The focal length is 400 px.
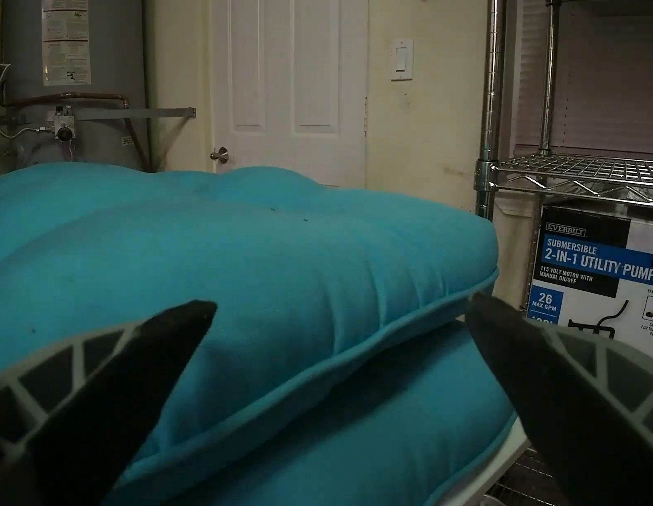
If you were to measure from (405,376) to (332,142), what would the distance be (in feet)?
3.71

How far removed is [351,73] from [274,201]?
0.99 meters

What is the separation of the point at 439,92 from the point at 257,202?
2.830 feet

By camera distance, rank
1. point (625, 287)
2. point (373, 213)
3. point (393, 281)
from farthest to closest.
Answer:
1. point (625, 287)
2. point (373, 213)
3. point (393, 281)

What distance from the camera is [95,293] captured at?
5.14 inches

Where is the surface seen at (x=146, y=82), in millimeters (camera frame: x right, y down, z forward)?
(-897, -829, 1857)

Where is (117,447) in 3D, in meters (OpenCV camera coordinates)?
(-0.042, 0.040, 0.079)

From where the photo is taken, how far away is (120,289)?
0.14 metres

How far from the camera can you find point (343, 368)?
0.606 feet

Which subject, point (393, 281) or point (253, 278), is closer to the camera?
point (253, 278)

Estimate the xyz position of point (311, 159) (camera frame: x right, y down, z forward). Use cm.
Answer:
(-5.3, -32.3, 137.9)

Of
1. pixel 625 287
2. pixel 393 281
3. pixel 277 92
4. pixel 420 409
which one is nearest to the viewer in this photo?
pixel 393 281

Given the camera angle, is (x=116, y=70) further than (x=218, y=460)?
Yes

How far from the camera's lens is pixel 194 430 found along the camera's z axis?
132 millimetres

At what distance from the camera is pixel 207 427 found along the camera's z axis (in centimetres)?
13.6

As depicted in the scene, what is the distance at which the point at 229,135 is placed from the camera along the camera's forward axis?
63.71 inches

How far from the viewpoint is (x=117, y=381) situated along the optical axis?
0.08 m

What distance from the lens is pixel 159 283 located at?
142mm

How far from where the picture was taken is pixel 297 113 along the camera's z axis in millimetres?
1365

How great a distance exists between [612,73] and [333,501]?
1073mm

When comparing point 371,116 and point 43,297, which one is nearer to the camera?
point 43,297

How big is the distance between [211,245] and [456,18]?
104.7 cm

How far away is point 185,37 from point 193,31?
66 millimetres
